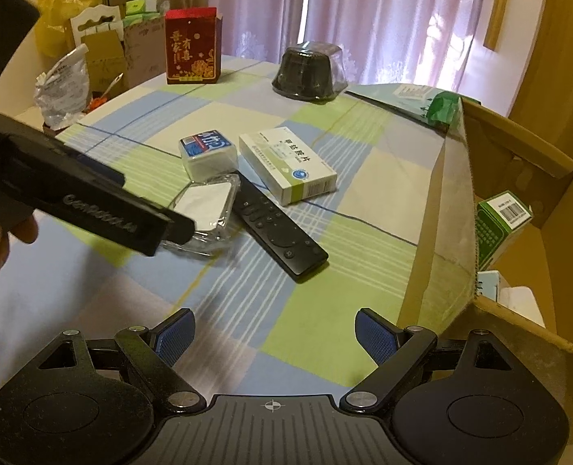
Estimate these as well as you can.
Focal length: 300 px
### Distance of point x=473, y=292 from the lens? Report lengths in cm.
Roughly 10.3 centimeters.

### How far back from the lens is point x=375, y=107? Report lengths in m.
0.544 meters.

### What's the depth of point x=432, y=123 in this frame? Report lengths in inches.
Close to 19.9 inches.

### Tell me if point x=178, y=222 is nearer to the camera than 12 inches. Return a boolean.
True

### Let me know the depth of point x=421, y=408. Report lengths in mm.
The depth is 50 millimeters.

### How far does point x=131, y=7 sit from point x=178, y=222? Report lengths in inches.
Somewhere around 60.8 inches.

